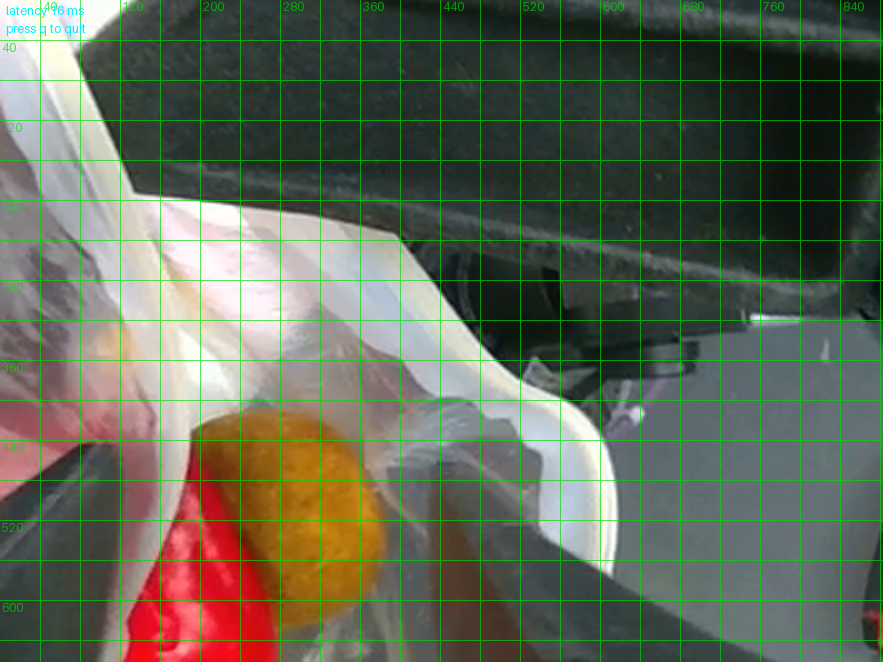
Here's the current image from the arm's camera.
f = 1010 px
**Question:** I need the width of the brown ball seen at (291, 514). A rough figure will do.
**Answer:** Around 0.03 meters across.

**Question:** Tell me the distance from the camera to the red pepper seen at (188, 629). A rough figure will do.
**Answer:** Depth: 0.20 meters.

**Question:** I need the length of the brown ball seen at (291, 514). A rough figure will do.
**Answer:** 0.05 meters or so.

